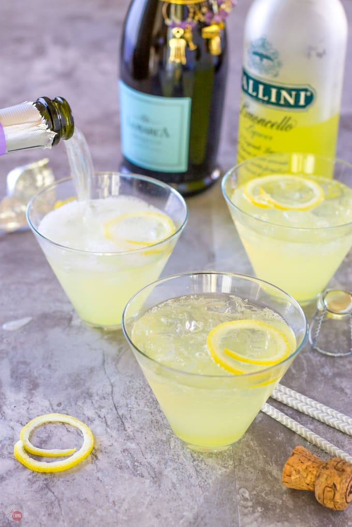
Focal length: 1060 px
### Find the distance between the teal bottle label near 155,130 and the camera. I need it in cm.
82.8 centimeters

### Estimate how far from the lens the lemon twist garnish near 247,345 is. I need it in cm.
62.4 centimeters

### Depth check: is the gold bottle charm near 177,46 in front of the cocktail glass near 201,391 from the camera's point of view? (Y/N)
N

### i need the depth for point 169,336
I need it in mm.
635 millimeters

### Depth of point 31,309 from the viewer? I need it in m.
0.748 meters

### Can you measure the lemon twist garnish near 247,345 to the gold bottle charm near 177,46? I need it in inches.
11.3 inches

